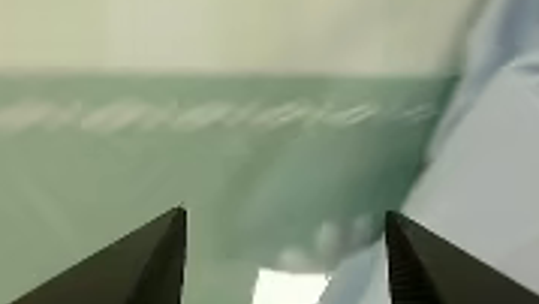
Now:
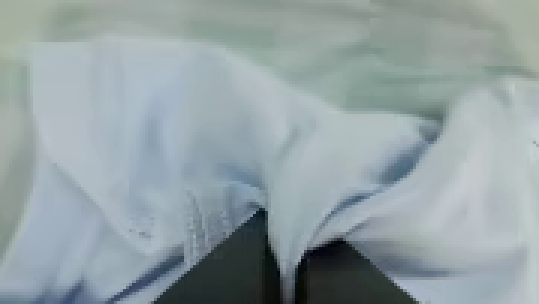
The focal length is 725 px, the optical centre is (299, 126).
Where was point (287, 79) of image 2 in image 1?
out of view
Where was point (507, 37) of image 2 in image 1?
out of view
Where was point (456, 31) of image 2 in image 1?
out of view
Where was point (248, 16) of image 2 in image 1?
out of view
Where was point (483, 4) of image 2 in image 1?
out of view
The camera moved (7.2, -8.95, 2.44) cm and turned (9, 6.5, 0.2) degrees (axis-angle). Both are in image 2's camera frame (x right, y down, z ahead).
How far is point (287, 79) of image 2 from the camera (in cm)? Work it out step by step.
Match in image 1: out of view, so can't triangulate
Depth ≈ 29.8 cm
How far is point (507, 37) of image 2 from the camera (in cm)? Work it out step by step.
Match in image 1: out of view, so can't triangulate
Depth ≈ 35.1 cm
